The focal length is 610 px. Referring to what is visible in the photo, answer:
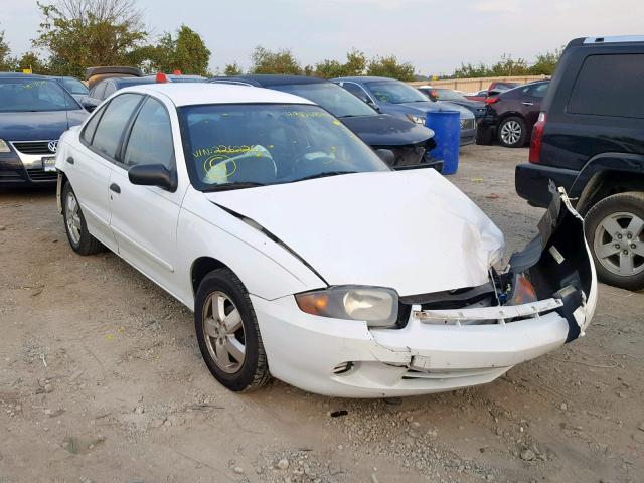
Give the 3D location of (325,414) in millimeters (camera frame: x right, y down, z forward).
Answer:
(17, 855, 3020)

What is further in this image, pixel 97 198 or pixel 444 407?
pixel 97 198

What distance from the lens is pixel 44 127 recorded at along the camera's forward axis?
760 cm

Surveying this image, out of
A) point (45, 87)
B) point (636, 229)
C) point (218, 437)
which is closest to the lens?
point (218, 437)

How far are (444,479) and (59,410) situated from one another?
1.89 metres

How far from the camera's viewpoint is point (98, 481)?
253cm

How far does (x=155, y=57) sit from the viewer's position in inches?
1368

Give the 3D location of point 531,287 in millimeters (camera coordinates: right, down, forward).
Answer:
(1076, 235, 3125)

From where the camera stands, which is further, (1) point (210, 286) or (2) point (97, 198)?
(2) point (97, 198)

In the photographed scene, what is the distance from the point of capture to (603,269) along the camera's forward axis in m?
4.77

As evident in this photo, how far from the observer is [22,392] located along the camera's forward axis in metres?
3.19

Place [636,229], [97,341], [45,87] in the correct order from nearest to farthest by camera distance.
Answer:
[97,341] < [636,229] < [45,87]

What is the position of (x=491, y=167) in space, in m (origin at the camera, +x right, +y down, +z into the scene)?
(2.96, -1.29, 10.63)

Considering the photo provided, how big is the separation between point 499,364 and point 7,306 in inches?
136

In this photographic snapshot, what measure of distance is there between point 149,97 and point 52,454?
2.51m

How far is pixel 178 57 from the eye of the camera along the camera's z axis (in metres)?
35.7

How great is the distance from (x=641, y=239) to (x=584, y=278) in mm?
1852

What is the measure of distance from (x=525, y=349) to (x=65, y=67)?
114 feet

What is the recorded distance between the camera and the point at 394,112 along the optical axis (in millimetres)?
10609

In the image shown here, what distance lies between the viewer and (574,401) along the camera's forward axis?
3143 mm

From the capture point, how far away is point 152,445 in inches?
109

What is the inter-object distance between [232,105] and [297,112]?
482 mm

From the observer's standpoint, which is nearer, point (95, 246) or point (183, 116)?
point (183, 116)
